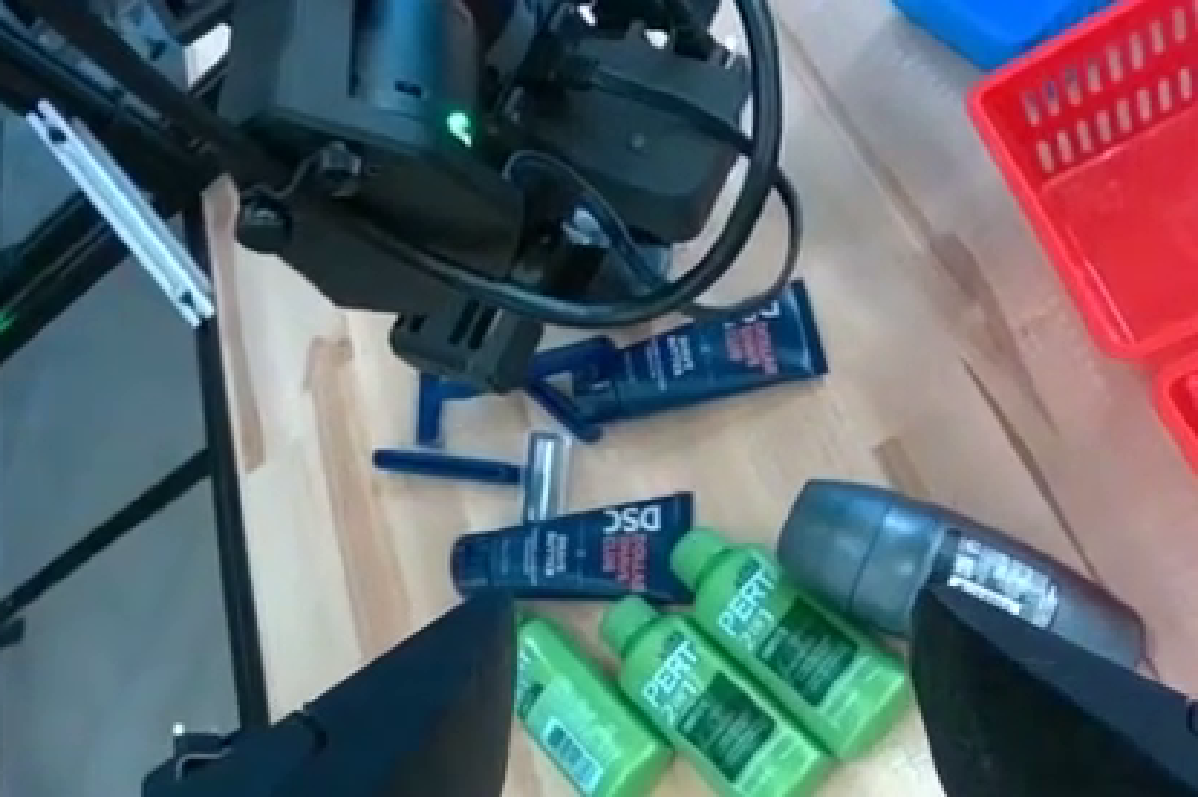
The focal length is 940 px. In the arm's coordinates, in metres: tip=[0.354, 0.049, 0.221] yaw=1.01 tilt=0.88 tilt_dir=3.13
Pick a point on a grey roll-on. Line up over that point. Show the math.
Grey roll-on: pixel (876, 544)
Where the gripper would land: (1067, 762)
Error right in the picture ≈ -0.041 m
Error up in the picture ≈ 0.065 m
Picture right, in the arm's axes = (cos(yaw), sin(yaw)) = (cos(1.01), sin(1.01)) = (0.532, 0.847)
Picture up, in the arm's axes = (-sin(yaw), cos(yaw)) = (-0.847, 0.532)
Move = error right × picture right + error up × picture up = -0.041 × (0.532, 0.847) + 0.065 × (-0.847, 0.532) = (-0.077, 0.000) m
Goal = tip + move = (0.354, 0.049) + (-0.077, 0.000) = (0.277, 0.049) m
Distance to move = √((-0.077)² + 0.000²) = 0.077 m
Already lined up (within 0.02 m)? 0.077 ≥ 0.02, so no
